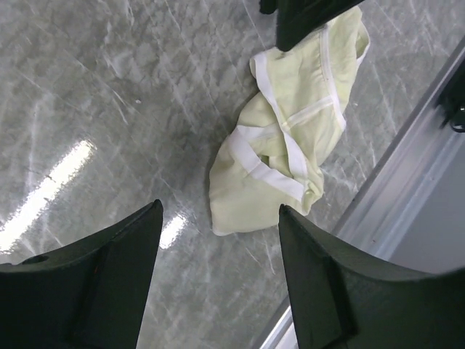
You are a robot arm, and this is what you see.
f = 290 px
The image puts the cloth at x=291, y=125 at a depth of 28.1cm.
The arm's lateral step to align the jaws with the cloth is 6.4cm to the right.
